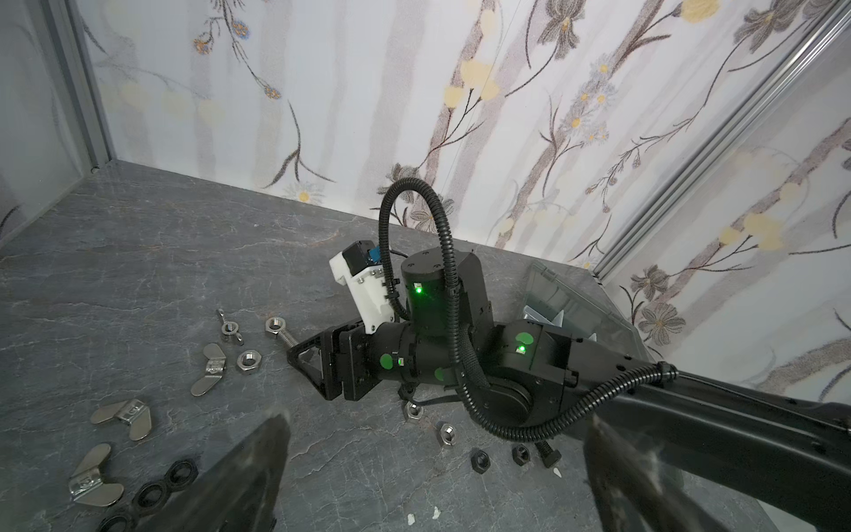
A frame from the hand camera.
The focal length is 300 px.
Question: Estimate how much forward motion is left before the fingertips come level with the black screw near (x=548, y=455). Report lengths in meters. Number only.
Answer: 0.189

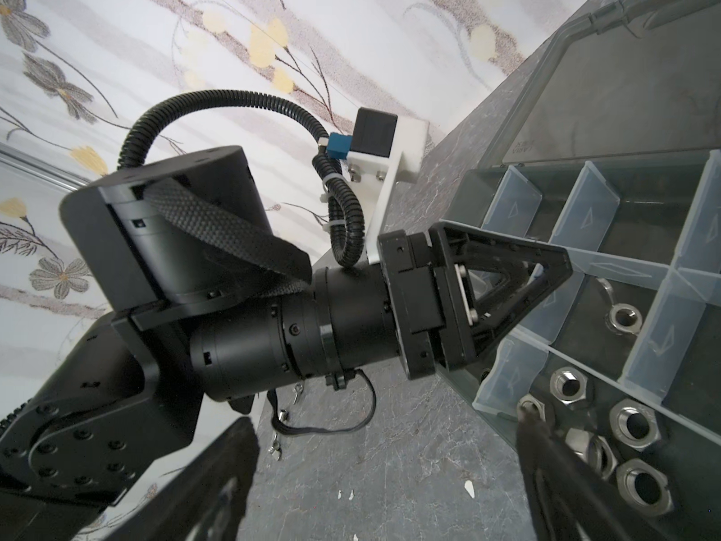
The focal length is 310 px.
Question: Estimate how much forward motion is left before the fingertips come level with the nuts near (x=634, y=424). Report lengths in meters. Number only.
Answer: 0.059

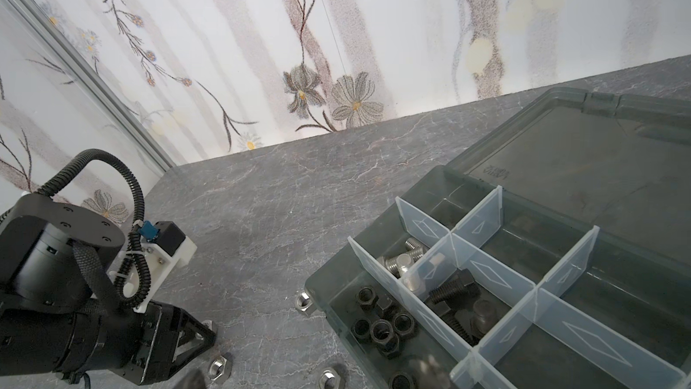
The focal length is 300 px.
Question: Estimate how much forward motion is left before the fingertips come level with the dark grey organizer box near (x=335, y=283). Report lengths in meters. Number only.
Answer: 0.195

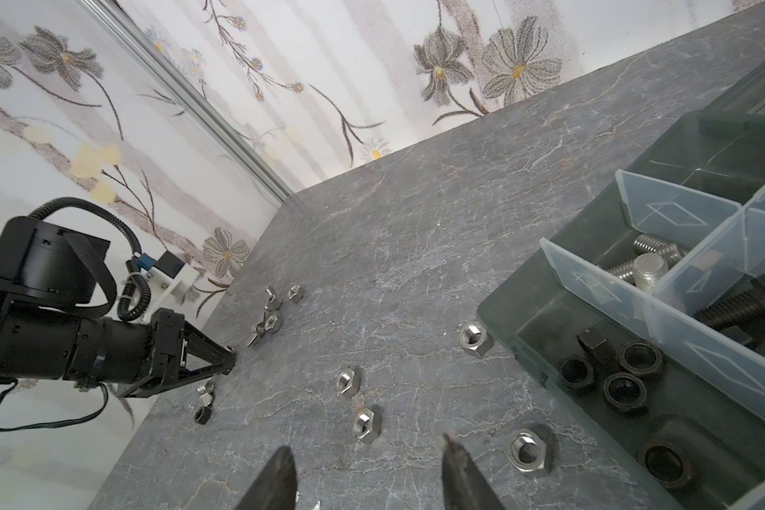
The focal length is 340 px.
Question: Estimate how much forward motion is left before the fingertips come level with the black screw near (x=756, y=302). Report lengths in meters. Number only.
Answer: 0.088

